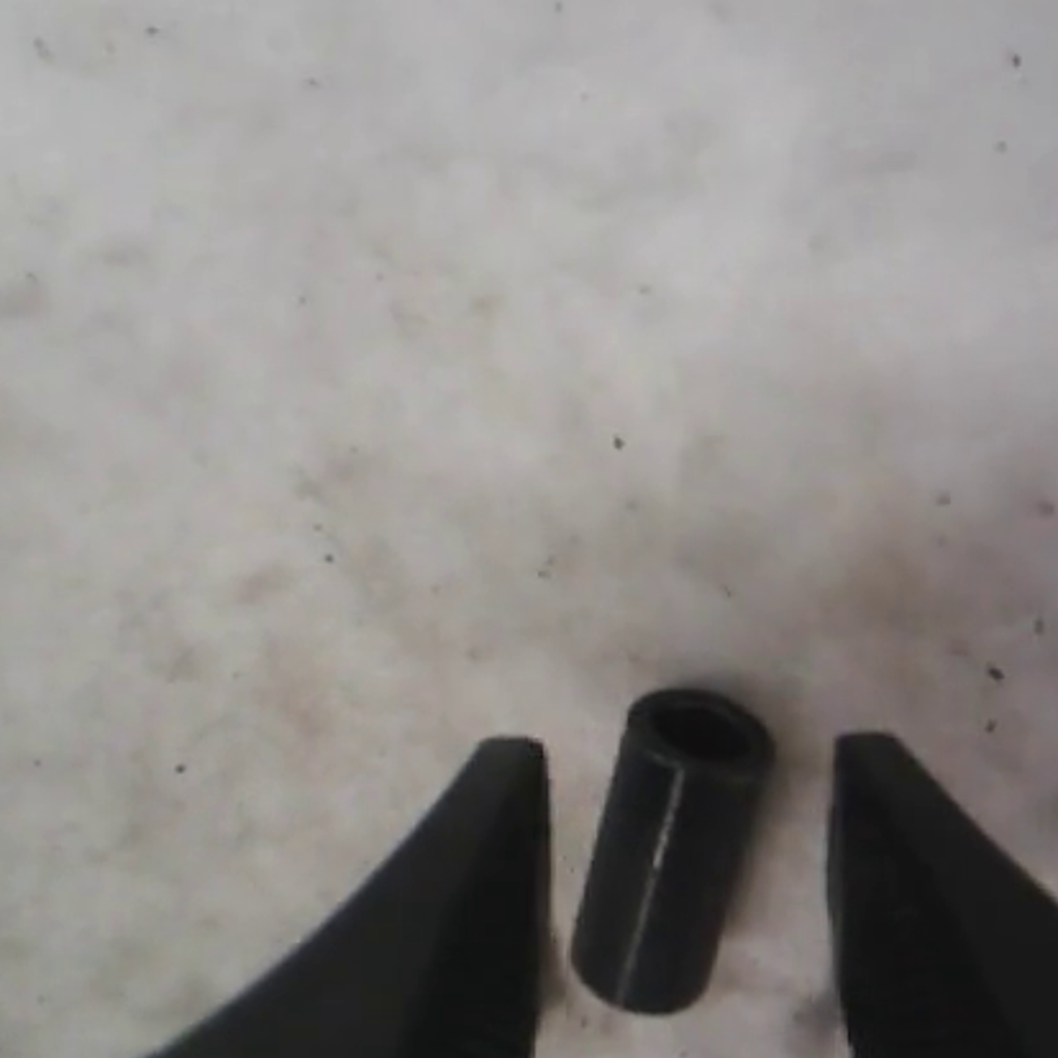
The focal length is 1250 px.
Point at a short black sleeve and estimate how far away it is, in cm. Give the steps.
Location: (669, 846)
Opposite edges: (628, 1011), (713, 692)
Span in the image = √((713 − 628)² + (1011 − 692)²) = 330 px
Real span ≈ 3.9 cm
Distance from the camera = focal length × real span ÷ span in the image = 1250 × 3.9 ÷ 330 = 14.8 cm
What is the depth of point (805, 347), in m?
0.142
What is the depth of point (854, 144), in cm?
13.5
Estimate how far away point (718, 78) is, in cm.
13.5
